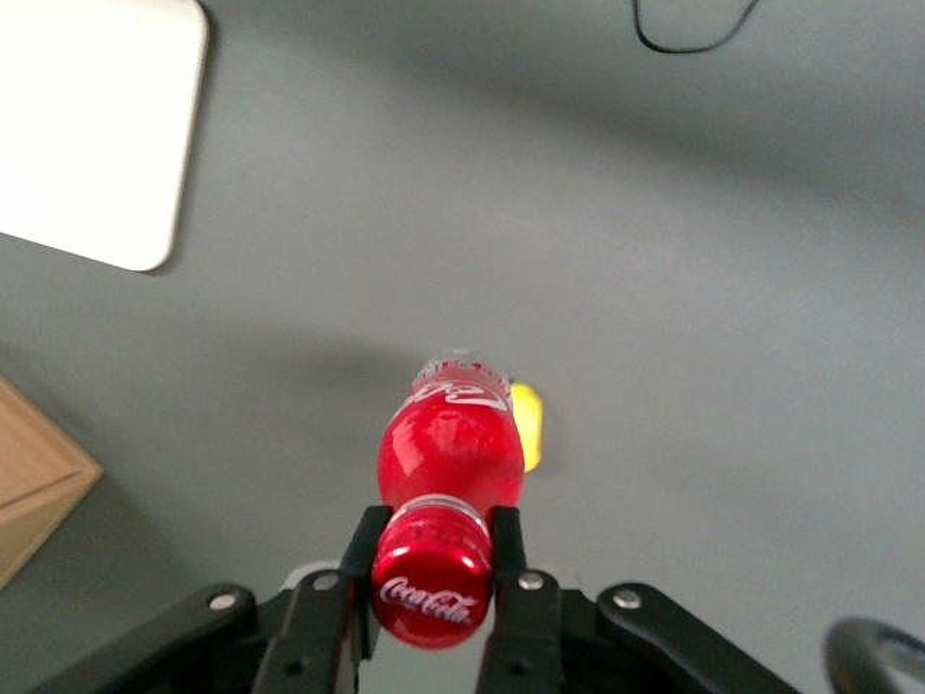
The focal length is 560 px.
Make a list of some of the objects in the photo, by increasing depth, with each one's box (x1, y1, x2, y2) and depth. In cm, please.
yellow object: [512, 382, 543, 473], 52.0 cm
wooden box: [0, 377, 103, 587], 52.6 cm
white rectangular board: [0, 0, 208, 270], 53.1 cm

